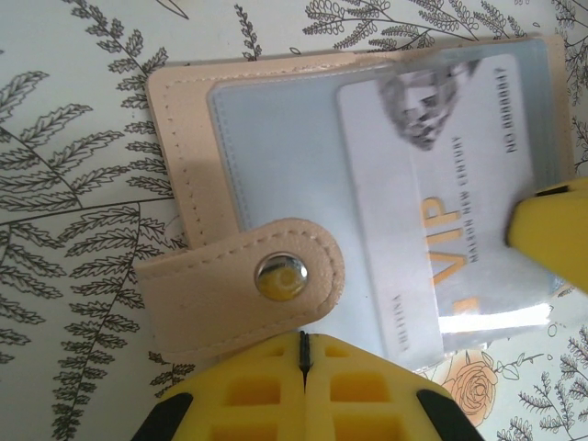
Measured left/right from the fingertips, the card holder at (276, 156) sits 0.7 cm to the left.
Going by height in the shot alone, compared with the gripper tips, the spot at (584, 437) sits lower.
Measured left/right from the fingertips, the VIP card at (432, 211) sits 3.9 cm to the right.
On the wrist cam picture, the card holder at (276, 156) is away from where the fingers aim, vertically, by 4.6 cm up.
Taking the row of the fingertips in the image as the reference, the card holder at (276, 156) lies above it.
